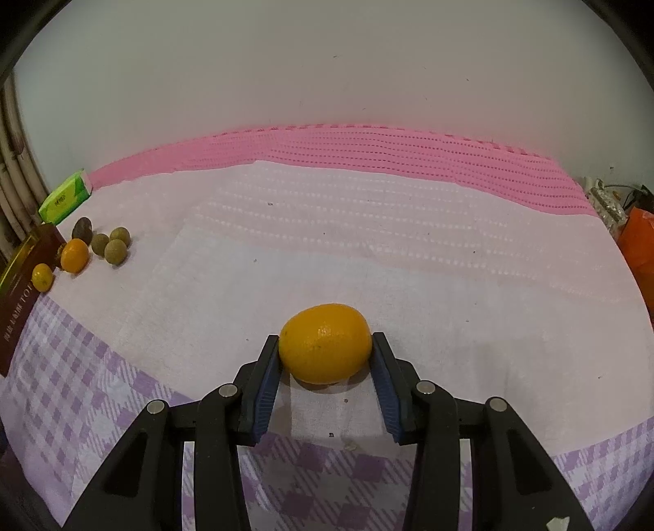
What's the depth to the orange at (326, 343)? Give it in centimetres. 9.8 cm
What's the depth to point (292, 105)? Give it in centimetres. 33.6 cm
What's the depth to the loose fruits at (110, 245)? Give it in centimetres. 16.7 cm
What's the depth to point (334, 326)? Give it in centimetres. 10.2 cm
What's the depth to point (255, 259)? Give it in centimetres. 16.9 cm
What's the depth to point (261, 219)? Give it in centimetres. 19.7 cm
